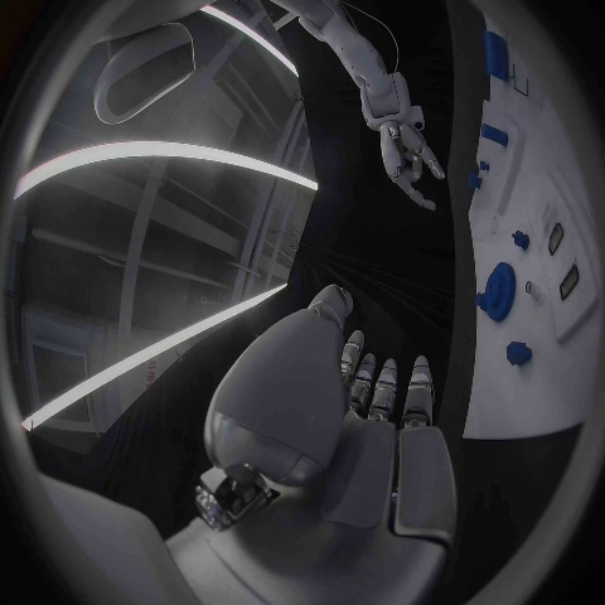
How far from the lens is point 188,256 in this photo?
6.413 feet

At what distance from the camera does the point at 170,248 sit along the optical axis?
67.95 inches

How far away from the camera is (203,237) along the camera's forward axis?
1.963 metres

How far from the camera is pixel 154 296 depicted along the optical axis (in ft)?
5.581

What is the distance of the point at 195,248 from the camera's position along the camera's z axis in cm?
201.5

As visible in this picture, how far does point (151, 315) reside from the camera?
1713 millimetres

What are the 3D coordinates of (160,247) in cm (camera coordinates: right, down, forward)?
(-173.5, -54.7, 160.8)

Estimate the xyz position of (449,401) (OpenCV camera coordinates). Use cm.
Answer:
(24.0, 12.9, 21.0)

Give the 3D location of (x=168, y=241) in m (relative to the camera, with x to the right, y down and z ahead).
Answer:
(-1.674, -0.619, 1.674)

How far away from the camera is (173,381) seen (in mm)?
726

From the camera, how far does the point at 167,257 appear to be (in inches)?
67.40

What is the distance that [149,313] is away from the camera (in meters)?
1.678
